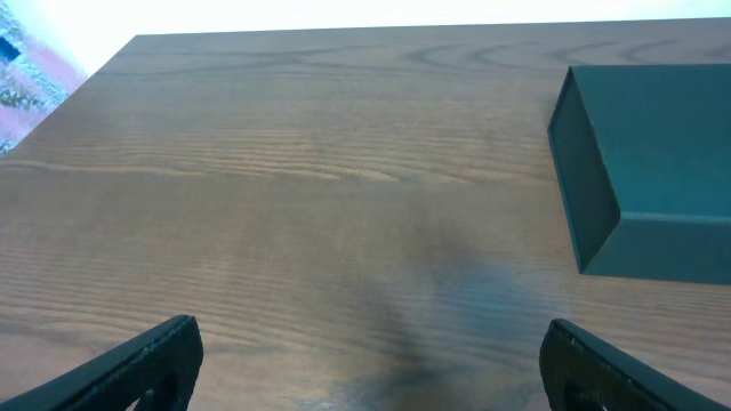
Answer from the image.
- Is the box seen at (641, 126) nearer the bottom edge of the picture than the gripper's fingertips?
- No.
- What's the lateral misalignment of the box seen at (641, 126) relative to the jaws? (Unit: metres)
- Around 0.217 metres to the right.
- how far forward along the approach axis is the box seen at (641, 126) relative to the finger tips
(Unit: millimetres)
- Looks like 219 millimetres.
